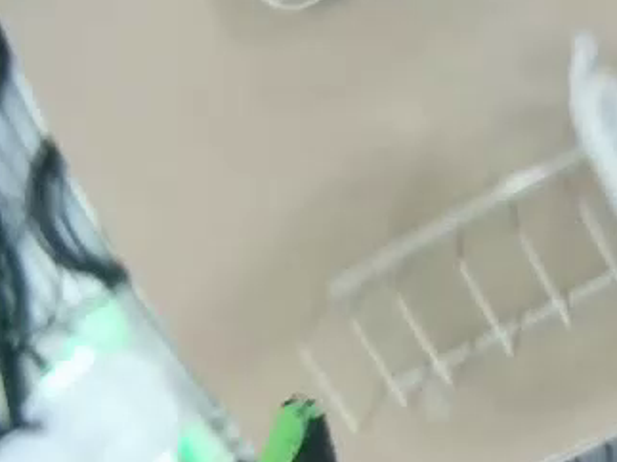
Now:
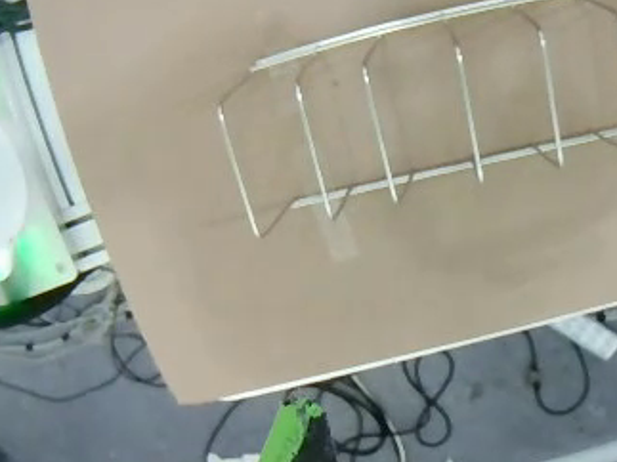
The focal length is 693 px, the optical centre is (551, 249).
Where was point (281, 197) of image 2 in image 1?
[370, 392]
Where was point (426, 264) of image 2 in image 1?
[504, 411]
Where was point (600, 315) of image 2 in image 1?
out of view
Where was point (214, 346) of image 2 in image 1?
out of view
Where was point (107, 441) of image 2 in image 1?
out of view
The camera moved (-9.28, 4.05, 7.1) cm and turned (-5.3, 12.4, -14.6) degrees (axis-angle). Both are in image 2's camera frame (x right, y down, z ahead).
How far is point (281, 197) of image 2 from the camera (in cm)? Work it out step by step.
Same point in image 1: (370, 392)
Lens distortion: too large to triangulate
Depth by eye ≈ 41.2 cm
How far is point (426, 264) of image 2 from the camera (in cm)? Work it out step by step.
Same point in image 1: (504, 411)
Lens distortion: small
Without the rotation = (504, 411) rotated by (5.3, -12.4, 14.6) degrees = (319, 314)
Shift in x = 319 - 426 = -107 px
Pixels from centre = 319 - 551 = -232 px
Depth = (focal length · move right - pixels from centre · move ahead) / shift = (693 · (-9.28) - (-232) · 7.1) / (-107) = (-6431.04 - (-1647.2)) / (-107) = -4783.84 / (-107) = 44.7 cm
